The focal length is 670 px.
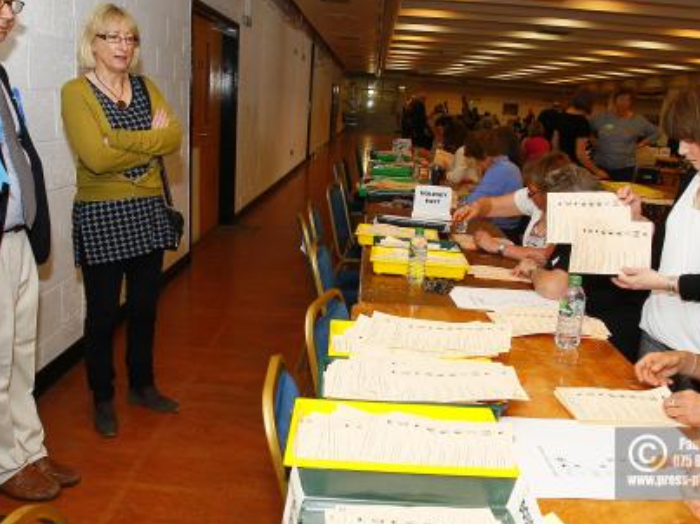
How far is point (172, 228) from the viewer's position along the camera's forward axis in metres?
2.74

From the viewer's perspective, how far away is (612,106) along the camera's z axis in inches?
308

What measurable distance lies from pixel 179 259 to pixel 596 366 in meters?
3.81

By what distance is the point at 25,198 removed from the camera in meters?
2.03

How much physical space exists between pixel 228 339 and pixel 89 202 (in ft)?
5.01

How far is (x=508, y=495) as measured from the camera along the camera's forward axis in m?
1.21

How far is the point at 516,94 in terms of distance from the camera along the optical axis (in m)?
27.6

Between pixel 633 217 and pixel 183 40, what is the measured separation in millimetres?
3573

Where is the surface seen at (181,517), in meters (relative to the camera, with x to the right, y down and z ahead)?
(-0.56, 0.85, 2.26)

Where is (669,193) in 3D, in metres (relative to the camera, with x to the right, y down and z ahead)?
(3.69, -0.80, 7.77)

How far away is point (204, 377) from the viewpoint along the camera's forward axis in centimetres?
334

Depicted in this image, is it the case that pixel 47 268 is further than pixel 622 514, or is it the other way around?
pixel 47 268

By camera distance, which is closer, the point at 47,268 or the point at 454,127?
the point at 47,268

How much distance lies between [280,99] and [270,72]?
3.74ft

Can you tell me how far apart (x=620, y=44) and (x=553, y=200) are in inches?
476

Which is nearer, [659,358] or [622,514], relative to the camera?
[622,514]

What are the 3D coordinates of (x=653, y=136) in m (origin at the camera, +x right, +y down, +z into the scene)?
(3.49, -1.45, 7.69)

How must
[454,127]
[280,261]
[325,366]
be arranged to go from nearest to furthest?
[325,366] < [280,261] < [454,127]

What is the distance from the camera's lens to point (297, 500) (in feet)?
3.83

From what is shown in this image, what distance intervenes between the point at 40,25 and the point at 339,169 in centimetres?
453

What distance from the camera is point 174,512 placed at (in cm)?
228

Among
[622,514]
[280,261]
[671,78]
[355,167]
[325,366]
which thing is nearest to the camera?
[622,514]

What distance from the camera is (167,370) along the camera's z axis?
339 centimetres
